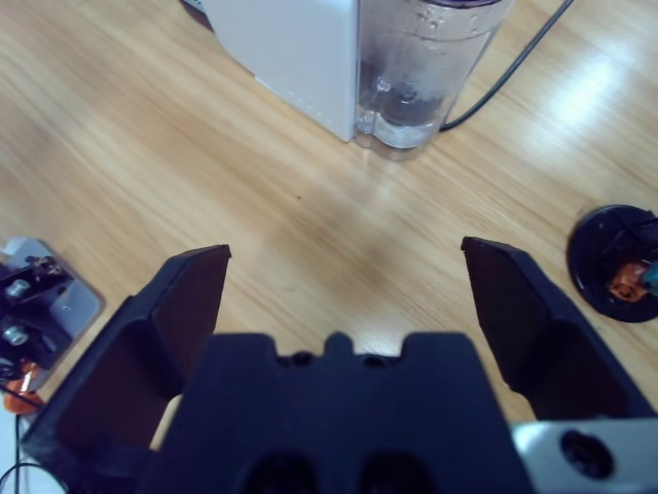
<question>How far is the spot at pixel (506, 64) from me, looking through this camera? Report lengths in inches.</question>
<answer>around 12.6 in</answer>
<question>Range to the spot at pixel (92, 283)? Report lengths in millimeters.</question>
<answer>around 295 mm</answer>
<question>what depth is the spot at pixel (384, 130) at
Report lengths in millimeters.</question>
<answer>around 267 mm</answer>
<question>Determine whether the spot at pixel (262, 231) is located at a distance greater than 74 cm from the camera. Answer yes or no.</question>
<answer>no</answer>
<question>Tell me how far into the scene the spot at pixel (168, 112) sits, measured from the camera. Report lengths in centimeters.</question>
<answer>around 32.1 cm</answer>
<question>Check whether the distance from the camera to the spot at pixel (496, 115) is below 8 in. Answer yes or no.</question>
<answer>no</answer>
